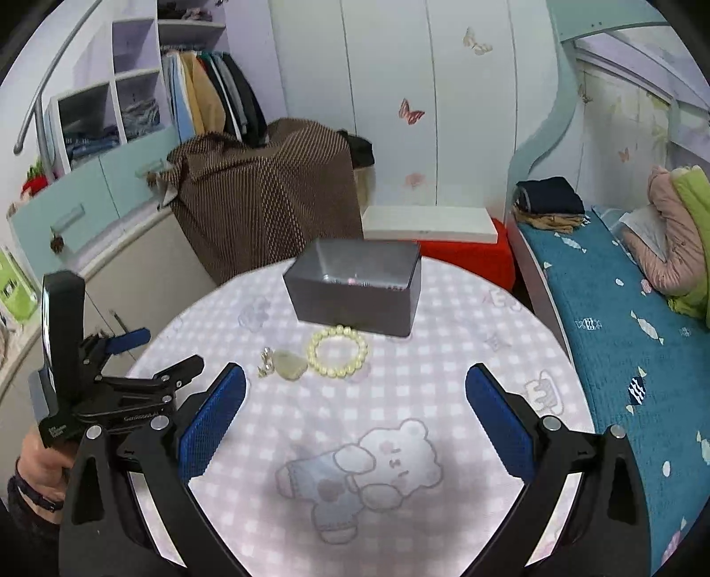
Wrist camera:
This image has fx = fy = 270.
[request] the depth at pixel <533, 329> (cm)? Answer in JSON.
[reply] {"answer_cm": 27}
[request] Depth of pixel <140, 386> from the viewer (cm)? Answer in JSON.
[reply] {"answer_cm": 14}
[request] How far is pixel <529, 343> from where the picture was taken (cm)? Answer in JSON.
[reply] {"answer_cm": 26}
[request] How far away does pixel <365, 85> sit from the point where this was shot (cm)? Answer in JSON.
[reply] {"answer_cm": 105}
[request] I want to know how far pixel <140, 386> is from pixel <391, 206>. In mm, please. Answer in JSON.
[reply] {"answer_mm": 1399}
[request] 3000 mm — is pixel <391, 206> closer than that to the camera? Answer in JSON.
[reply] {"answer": true}
